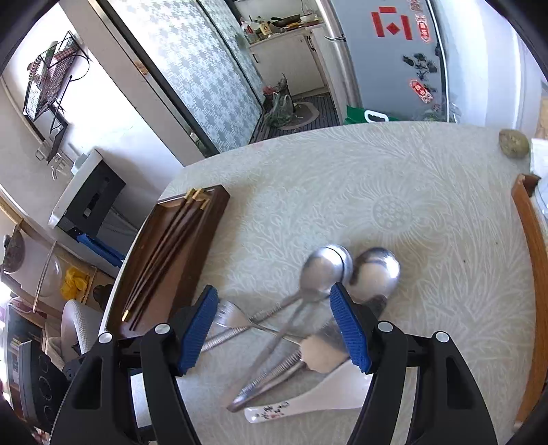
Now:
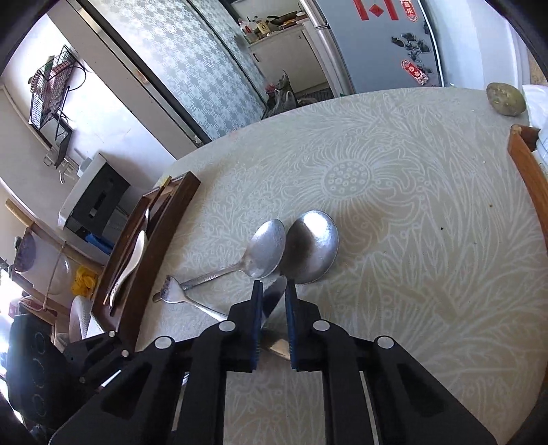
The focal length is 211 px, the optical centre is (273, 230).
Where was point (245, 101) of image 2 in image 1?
[244, 103]
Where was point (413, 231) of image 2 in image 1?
[445, 262]
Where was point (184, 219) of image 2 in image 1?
[219, 235]
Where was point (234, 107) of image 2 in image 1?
[233, 109]
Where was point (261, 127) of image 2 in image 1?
[291, 144]
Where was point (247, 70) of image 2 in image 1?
[246, 70]
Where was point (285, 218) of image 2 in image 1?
[343, 247]
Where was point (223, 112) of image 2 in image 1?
[223, 113]
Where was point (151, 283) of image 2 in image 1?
[189, 302]
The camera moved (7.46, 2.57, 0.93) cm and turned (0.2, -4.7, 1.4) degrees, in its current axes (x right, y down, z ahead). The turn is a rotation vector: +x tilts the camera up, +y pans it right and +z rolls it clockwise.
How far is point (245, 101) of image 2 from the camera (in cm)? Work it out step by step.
Same point in image 1: (244, 103)
Lens distortion: too large to triangulate
Depth by eye ≈ 130.3 cm
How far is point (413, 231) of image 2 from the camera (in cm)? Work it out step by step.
Same point in image 1: (445, 262)
Lens distortion: too large to triangulate
Depth by eye ≈ 12.1 cm
